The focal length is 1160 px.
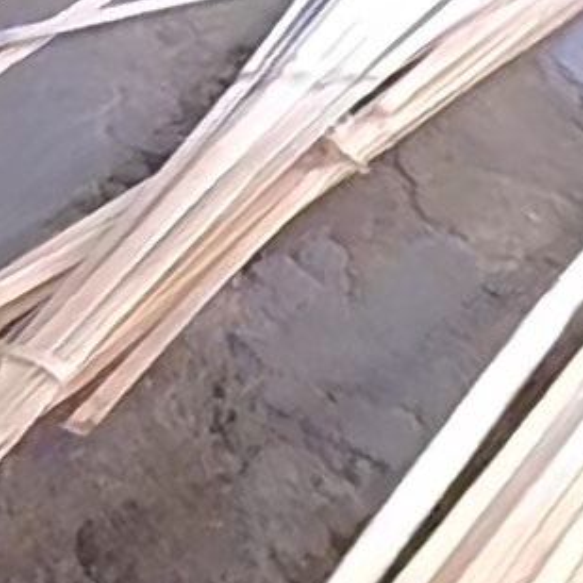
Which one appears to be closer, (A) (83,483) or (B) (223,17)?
(A) (83,483)

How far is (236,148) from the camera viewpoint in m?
0.981

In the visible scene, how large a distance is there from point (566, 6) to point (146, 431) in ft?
2.232

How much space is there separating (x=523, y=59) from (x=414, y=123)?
173mm

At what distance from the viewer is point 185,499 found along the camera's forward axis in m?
0.823

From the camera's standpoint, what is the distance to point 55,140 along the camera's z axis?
103.0 centimetres

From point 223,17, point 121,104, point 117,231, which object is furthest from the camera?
point 223,17

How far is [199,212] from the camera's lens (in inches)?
36.04

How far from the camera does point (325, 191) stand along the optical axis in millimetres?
1004

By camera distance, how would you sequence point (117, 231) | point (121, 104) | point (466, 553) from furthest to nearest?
1. point (121, 104)
2. point (117, 231)
3. point (466, 553)

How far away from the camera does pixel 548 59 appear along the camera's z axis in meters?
1.177

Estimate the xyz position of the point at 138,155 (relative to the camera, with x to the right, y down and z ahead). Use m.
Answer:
(-0.138, -0.123, 1.035)

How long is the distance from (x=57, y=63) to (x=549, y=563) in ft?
2.116

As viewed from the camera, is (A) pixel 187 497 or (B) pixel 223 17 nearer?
(A) pixel 187 497

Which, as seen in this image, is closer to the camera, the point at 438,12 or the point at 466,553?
the point at 466,553

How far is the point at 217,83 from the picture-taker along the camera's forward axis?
1.112 metres

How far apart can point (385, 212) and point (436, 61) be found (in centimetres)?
19.4

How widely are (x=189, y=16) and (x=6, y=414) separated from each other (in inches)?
22.26

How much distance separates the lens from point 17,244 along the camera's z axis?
958 millimetres

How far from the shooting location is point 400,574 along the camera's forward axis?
76.1 centimetres

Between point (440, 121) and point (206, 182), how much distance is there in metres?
0.268

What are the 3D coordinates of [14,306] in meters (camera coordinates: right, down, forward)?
(-0.207, 0.011, 0.864)

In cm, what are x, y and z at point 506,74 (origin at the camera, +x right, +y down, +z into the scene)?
(21.6, -21.8, 115.2)
